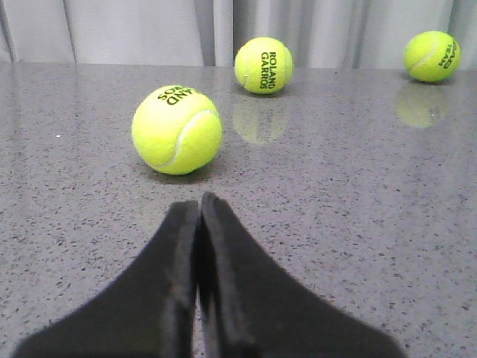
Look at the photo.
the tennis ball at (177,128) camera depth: 295 millimetres.
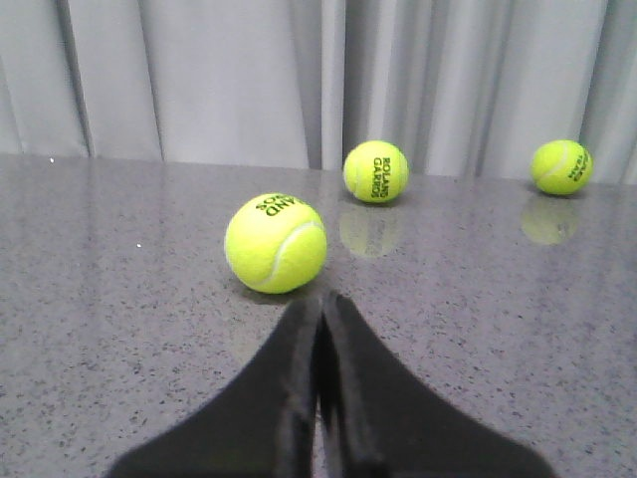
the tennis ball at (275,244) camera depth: 298 millimetres.
